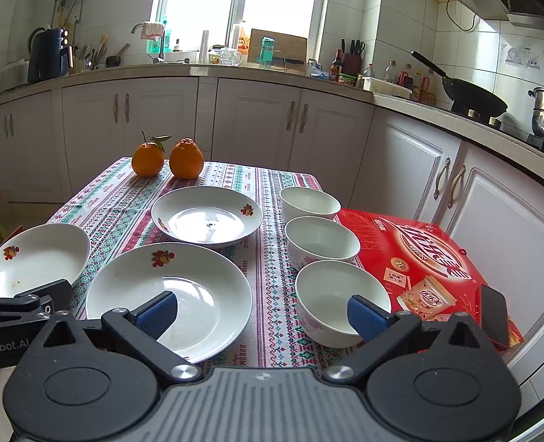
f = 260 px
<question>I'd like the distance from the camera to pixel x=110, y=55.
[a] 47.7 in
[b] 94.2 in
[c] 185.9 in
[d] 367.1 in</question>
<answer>[a] 47.7 in</answer>
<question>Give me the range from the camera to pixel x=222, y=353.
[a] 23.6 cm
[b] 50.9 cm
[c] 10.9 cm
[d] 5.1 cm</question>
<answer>[a] 23.6 cm</answer>
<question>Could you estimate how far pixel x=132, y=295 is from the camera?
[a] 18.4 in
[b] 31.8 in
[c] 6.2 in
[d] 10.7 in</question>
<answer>[d] 10.7 in</answer>
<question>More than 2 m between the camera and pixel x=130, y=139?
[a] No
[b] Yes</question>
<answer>[a] No</answer>
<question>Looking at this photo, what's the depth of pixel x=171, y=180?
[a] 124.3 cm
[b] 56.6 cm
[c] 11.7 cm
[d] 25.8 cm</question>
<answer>[b] 56.6 cm</answer>
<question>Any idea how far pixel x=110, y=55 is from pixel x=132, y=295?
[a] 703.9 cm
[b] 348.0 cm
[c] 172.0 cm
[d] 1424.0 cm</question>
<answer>[c] 172.0 cm</answer>
